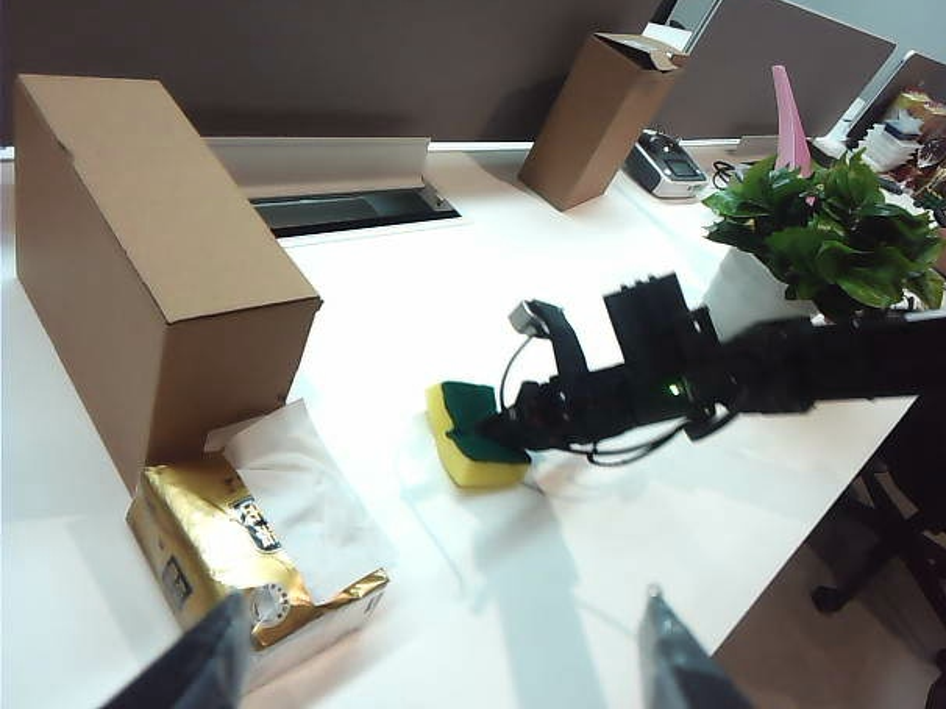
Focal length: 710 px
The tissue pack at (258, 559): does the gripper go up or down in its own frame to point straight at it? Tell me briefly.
It's down.
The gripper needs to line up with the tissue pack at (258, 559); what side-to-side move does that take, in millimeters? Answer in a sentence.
Seen from the wrist camera, the tissue pack at (258, 559) is offset from the fingertips by 139 millimeters left.
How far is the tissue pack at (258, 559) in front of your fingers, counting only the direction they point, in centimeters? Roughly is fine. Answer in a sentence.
The approach-axis offset between the TCP and the tissue pack at (258, 559) is 23 centimeters.
